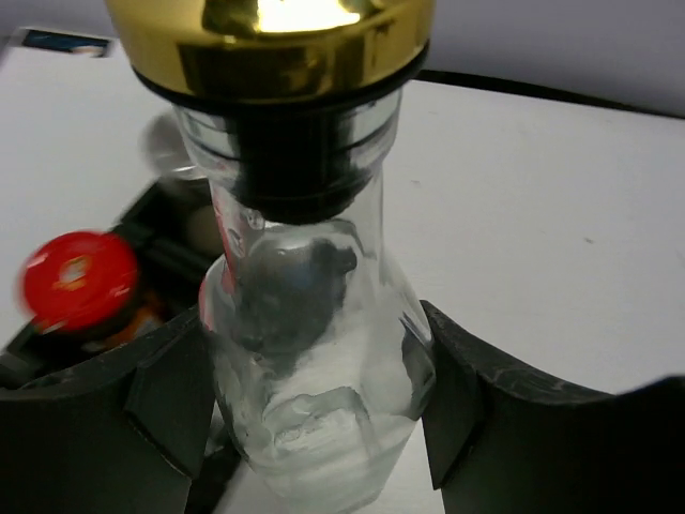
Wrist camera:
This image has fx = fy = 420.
the surface at [577, 181] camera depth:
51.1 centimeters
camera depth of the surface at [682, 323]:
44.1 centimeters
camera range to the surface at [398, 365]:
11.5 centimeters
depth to the surface at [495, 230]:
46.8 centimeters
